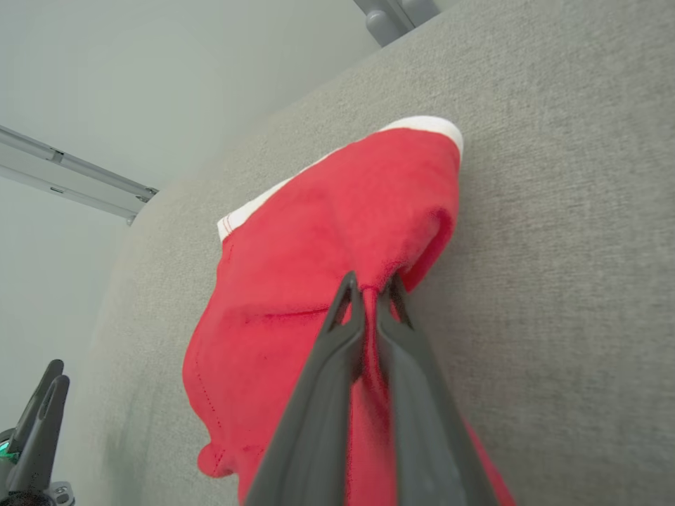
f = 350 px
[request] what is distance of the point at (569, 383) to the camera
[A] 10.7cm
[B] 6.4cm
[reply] A
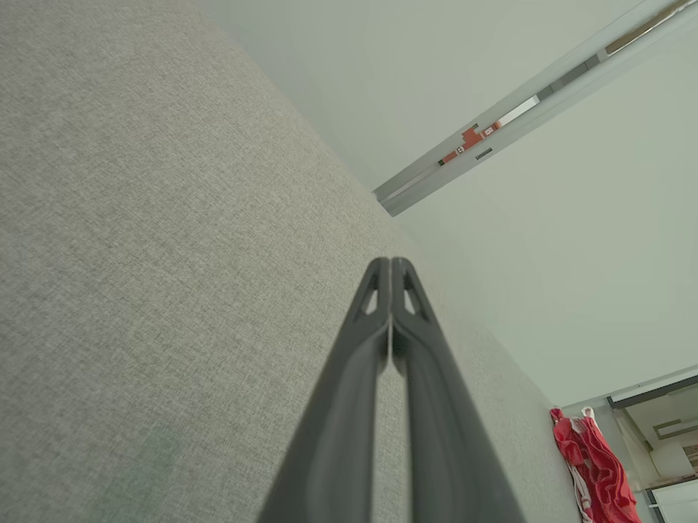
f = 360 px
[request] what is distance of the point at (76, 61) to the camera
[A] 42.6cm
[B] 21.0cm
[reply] B
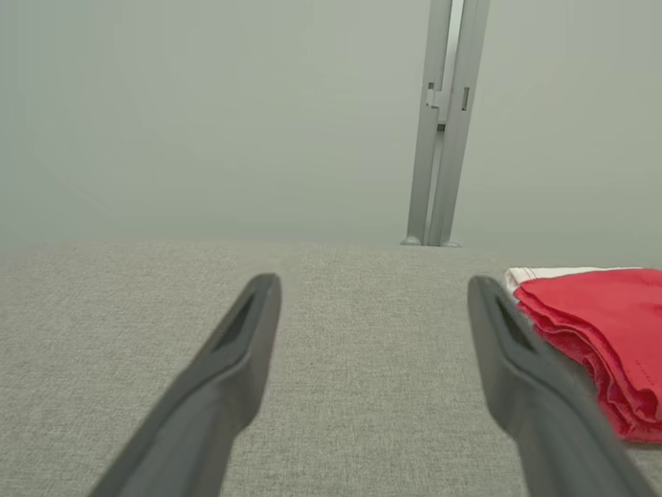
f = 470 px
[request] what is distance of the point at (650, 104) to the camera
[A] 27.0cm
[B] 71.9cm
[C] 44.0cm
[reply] B
